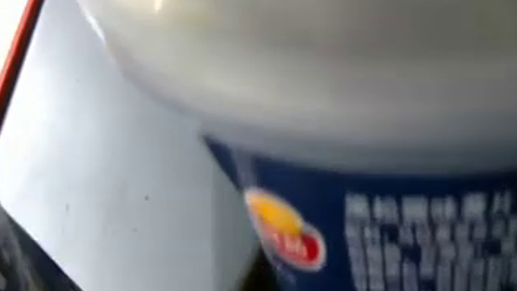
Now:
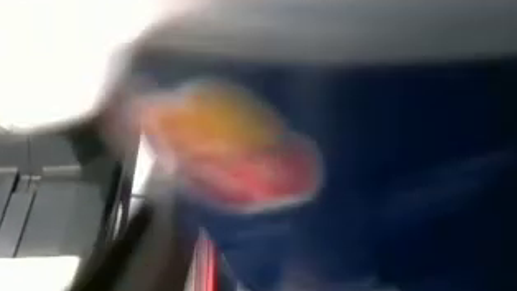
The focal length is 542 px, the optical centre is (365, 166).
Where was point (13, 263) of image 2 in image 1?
out of view
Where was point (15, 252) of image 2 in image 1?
out of view
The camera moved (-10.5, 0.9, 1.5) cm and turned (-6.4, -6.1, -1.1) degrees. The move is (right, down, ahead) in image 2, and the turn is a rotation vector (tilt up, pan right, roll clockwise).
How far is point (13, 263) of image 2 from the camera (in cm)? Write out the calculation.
Same point in image 1: out of view, so can't triangulate
Estimated depth ≈ 40.7 cm
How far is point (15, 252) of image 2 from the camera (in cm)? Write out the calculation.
Same point in image 1: out of view, so can't triangulate
Estimated depth ≈ 41.3 cm
